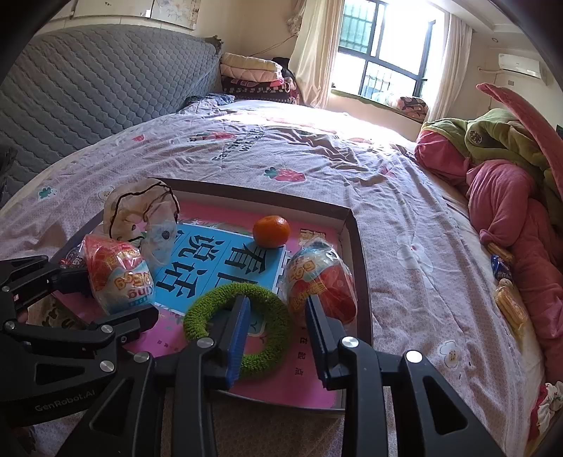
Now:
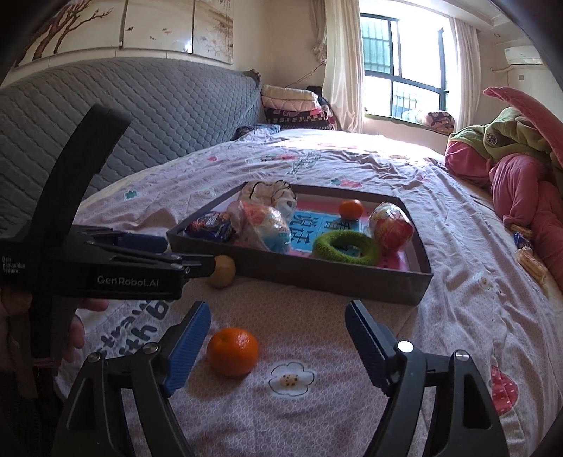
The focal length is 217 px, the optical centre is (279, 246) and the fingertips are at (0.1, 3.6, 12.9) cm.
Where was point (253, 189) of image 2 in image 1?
[118, 206]
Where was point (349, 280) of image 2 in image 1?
[222, 401]
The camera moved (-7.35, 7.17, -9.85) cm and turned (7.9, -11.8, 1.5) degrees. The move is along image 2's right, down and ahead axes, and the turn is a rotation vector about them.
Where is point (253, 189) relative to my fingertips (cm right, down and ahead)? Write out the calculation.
In image 1: (118, 206)
Lens distortion: too large to triangulate
Depth by eye ≈ 30.4 cm
Right of the camera ≈ -3.7 cm
Down from the camera ≈ -8.2 cm
From the fingertips = (right, down, depth) - fingertips = (-3.7, -8.2, 30.4) - (0.1, 3.6, 12.9) = (-3.8, -11.8, 17.5) cm
If I closed now, would that point be between the fingertips? no
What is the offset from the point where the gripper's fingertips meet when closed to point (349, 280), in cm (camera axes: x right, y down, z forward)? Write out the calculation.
In image 1: (222, 401)
Lens distortion: too large to triangulate
Depth by eye ≈ 19.0 cm
Right of the camera ≈ 6.4 cm
Down from the camera ≈ 3.1 cm
From the fingertips = (right, down, depth) - fingertips = (6.4, 3.1, 19.0) - (0.1, 3.6, 12.9) = (6.3, -0.5, 6.1) cm
If I closed now, would that point be between the fingertips? no
